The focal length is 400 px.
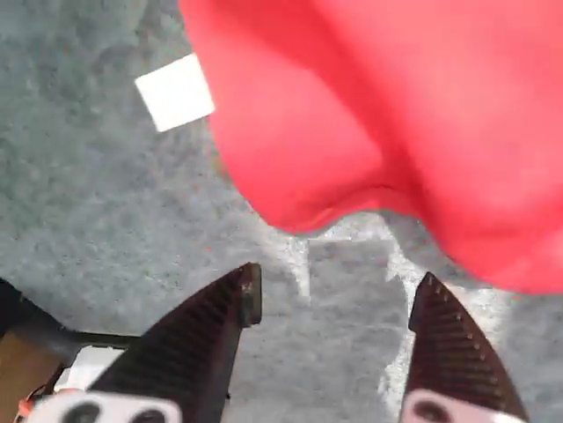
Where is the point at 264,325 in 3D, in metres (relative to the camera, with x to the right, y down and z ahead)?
(-0.014, 0.063, 0.219)

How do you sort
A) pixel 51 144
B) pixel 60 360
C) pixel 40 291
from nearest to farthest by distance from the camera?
pixel 51 144 < pixel 40 291 < pixel 60 360

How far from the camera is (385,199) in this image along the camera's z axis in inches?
6.01

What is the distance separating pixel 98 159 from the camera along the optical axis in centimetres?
16.4

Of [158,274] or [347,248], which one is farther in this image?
[158,274]

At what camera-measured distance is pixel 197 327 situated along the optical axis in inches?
3.96

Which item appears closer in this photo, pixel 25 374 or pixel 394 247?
pixel 394 247

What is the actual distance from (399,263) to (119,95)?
13.4cm

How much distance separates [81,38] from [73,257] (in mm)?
114

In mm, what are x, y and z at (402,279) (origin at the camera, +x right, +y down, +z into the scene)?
(52, 31, 184)

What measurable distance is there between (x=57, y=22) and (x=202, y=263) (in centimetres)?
11.3

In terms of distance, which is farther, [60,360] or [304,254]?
[60,360]

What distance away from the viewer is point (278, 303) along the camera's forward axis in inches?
8.11

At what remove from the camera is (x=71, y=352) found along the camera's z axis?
0.834 feet

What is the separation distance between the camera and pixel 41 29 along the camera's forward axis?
0.13m

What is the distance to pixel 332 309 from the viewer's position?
203 mm

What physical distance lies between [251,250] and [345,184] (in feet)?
0.21

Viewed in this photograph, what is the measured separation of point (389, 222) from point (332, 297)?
2.12 inches

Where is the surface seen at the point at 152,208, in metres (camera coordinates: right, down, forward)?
(-0.061, -0.002, 0.176)

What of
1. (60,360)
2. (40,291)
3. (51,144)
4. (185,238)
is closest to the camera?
(51,144)

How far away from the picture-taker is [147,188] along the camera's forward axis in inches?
6.67

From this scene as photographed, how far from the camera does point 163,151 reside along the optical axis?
15.7 centimetres

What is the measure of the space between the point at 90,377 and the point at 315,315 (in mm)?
147
